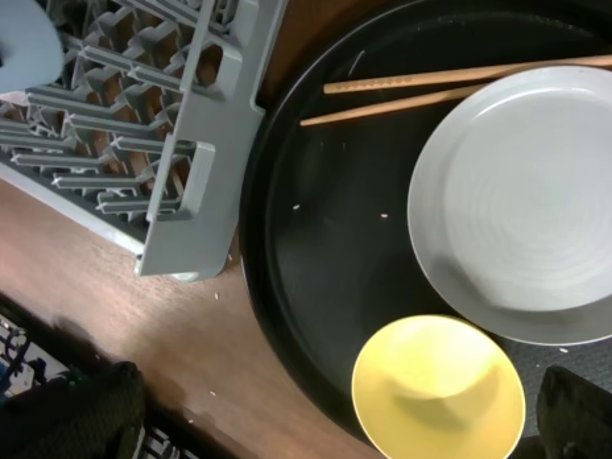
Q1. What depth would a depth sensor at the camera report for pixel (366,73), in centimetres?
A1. approximately 34.1cm

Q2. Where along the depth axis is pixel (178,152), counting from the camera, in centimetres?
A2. approximately 33.1cm

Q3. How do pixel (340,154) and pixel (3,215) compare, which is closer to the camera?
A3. pixel (340,154)

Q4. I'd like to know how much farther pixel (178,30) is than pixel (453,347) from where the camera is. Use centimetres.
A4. approximately 7.0cm

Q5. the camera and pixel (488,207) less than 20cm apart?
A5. no

